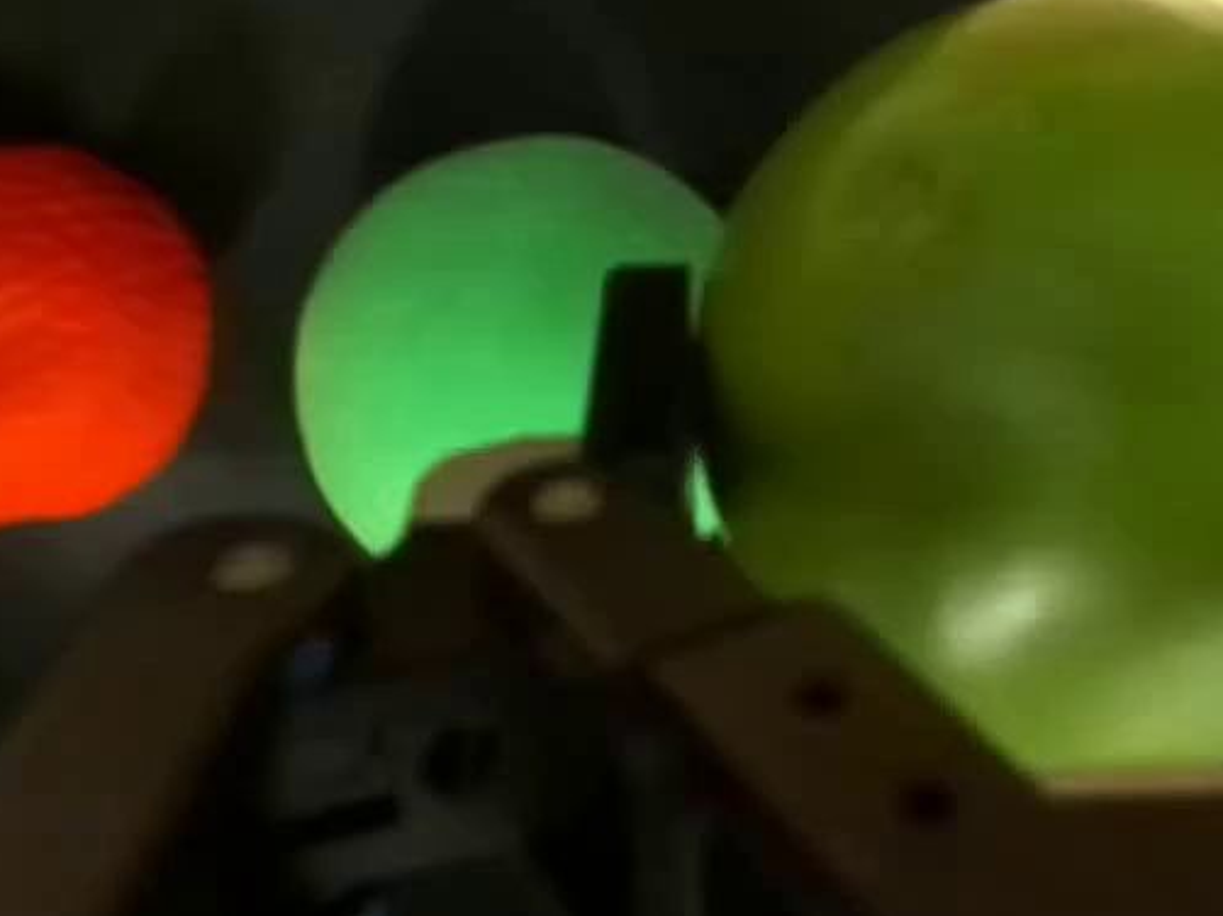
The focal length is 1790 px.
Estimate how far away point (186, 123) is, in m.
0.219
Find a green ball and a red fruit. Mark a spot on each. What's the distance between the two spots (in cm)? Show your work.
Green ball: pixel (1099, 327), depth ≈ 12.8 cm
Red fruit: pixel (6, 303), depth ≈ 19.5 cm
Gap across the image ≈ 10.8 cm
Depth gap = 19.5 - 12.8 = 6.7 cm
Total distance = sqrt(gap across the image^2 + depth gap^2) = sqrt(10.8^2 + 6.7^2) = 12.7 cm
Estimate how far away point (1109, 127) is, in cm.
13.1
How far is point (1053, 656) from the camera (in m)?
0.132
